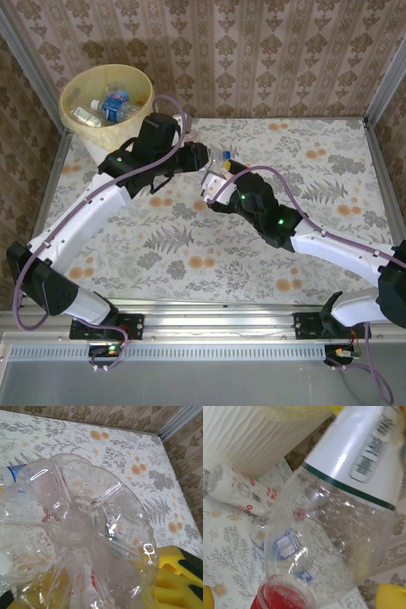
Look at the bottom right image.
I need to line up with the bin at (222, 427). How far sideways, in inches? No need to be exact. About 4 inches left, I think.
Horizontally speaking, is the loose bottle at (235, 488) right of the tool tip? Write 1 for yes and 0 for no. 0
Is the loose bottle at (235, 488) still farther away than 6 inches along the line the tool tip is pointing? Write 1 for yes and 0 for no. 1
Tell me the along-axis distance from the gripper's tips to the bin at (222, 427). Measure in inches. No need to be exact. Around 11 inches forward.
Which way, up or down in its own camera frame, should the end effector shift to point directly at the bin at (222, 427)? Go up.
